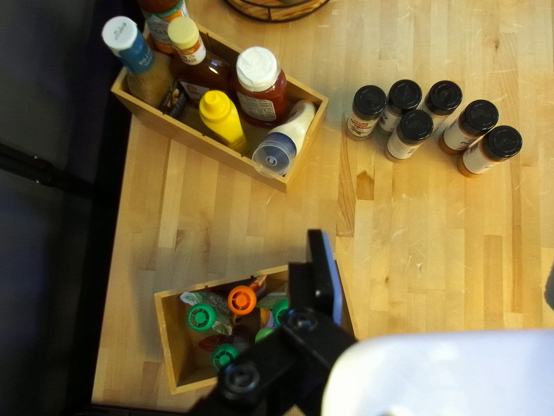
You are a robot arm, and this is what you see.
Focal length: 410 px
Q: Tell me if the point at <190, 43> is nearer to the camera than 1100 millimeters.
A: yes
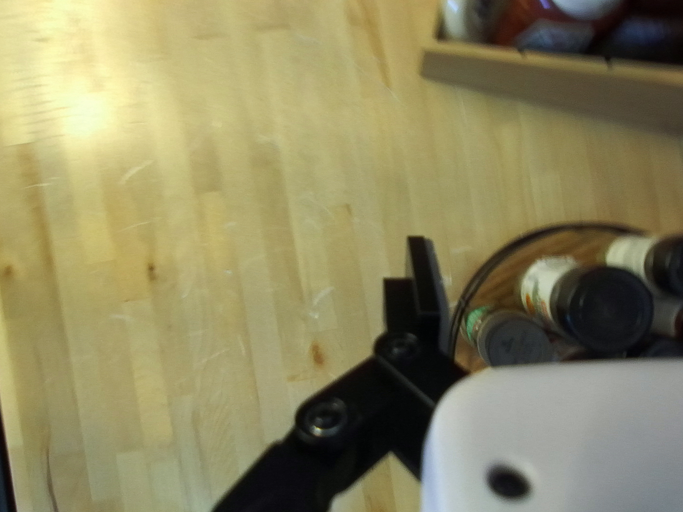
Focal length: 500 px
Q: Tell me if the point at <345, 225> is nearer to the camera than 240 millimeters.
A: no
